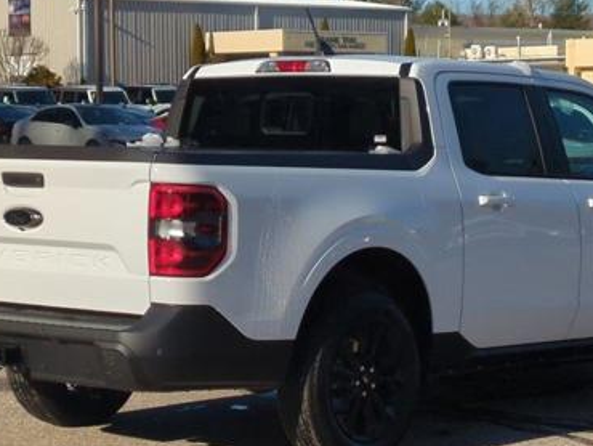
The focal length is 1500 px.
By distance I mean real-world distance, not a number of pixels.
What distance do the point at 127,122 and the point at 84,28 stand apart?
35415 mm

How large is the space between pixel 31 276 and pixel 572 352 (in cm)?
319

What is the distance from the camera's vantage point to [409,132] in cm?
766

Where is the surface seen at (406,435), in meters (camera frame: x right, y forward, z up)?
(0.58, 7.96, -1.13)

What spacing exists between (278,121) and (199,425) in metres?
1.76

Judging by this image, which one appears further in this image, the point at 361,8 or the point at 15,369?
the point at 361,8

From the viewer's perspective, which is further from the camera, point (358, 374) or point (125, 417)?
point (125, 417)

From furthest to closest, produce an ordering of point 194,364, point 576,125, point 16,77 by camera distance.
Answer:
point 16,77 → point 576,125 → point 194,364

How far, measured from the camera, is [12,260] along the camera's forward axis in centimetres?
701

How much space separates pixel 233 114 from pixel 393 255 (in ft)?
5.42

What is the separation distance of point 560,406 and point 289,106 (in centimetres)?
249

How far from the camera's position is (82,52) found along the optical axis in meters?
70.0

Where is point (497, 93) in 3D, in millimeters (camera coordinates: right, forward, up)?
(1082, 8079, 694)

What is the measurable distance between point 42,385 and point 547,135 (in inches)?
121

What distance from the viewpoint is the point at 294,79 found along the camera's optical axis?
825cm

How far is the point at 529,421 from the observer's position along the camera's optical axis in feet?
28.1

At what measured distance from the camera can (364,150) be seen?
26.4 ft

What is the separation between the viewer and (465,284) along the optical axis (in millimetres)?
7640

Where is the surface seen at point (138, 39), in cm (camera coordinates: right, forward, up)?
(-733, 7023, 852)

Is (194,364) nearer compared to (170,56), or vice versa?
(194,364)

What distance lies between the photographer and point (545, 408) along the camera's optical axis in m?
8.96

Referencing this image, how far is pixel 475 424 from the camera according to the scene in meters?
8.44

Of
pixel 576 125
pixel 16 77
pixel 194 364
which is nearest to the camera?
pixel 194 364
